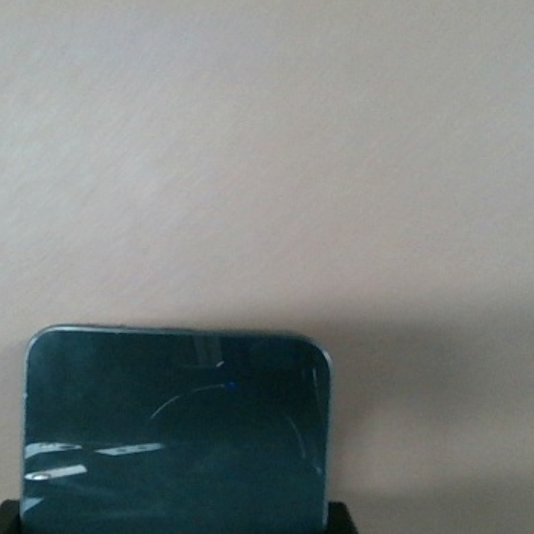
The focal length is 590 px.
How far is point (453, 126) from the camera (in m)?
0.156
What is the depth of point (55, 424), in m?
0.143
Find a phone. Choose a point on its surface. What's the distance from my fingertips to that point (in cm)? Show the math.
Where the fingertips would meet: pixel (178, 525), depth ≈ 16.4 cm
Phone: pixel (174, 469), depth ≈ 14.2 cm
Forward = object depth - fingertip depth = 14.2 - 16.4 = -2.2 cm
Right of the fingertips ≈ 0.1 cm
Down from the fingertips ≈ -2.2 cm
Distance = sqrt(forward^2 + right^2 + down^2) = sqrt((-2.2)^2 + 0.1^2 + (-2.2)^2) = 3.1 cm
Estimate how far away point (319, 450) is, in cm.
14.1
